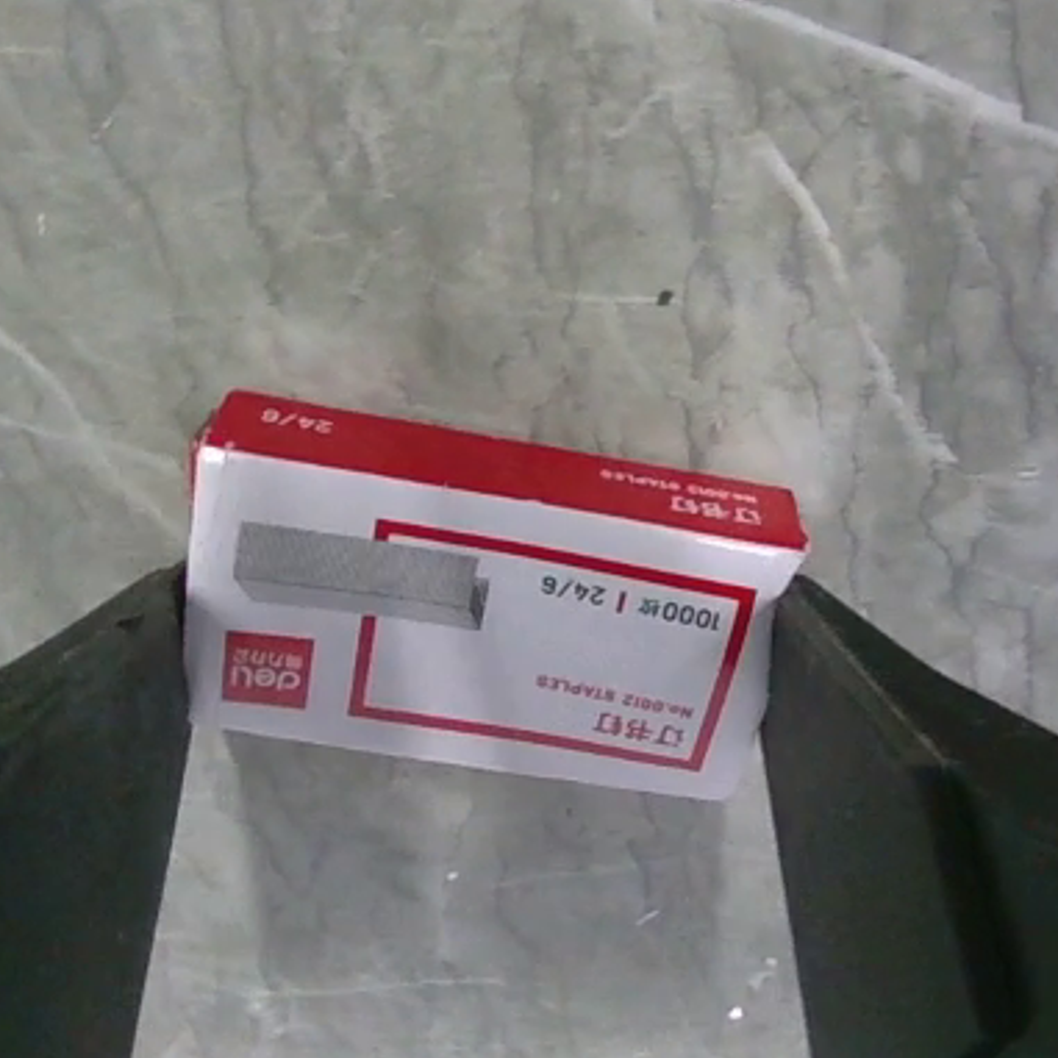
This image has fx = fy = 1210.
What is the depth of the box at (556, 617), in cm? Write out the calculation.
Actual span ≈ 6.6 cm
Opposite edges: (189, 551), (768, 656)
Span in the image = sqrt((768 - 189)^2 + (656 - 551)^2) = 588 px
Depth = focal length * actual span / span in the image = 1210 * 6.6 / 588 = 13.6 cm
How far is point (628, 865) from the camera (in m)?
0.17
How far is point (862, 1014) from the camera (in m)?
0.11
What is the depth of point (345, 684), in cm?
13.9
